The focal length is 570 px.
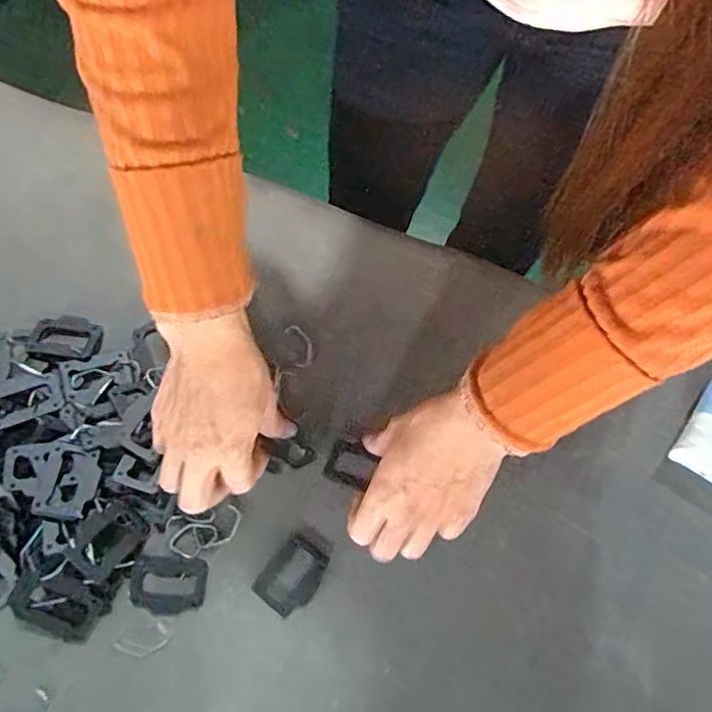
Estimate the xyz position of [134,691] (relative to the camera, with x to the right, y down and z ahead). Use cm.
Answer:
(-15.2, 23.1, 39.4)

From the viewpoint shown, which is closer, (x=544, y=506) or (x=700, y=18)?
(x=700, y=18)

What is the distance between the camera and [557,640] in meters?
0.399

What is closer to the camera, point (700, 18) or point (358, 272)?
point (700, 18)

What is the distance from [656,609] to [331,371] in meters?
0.285

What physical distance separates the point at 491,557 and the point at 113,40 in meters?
0.382

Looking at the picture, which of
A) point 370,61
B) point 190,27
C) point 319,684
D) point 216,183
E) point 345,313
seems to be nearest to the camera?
point 190,27

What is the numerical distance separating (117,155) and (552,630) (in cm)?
40.4

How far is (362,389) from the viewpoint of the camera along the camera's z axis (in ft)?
1.452

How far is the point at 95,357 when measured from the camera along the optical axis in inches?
17.58

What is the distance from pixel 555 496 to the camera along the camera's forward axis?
1.363ft

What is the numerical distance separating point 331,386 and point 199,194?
19.6 cm

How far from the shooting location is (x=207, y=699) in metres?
0.389

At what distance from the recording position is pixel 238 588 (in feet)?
1.346

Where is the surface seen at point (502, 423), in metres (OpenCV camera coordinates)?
(0.079, 0.036, 0.307)

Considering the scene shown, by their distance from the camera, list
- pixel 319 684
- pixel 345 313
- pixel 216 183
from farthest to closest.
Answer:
pixel 345 313 > pixel 319 684 > pixel 216 183

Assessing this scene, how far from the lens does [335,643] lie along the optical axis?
1.319ft

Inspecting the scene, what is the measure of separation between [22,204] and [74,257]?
75 mm

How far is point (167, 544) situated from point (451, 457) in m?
0.223

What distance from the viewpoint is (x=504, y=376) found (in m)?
0.299

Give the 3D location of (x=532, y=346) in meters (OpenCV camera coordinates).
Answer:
(0.090, -0.005, 0.290)

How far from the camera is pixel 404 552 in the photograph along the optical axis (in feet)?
1.248

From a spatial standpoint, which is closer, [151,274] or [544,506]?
[151,274]
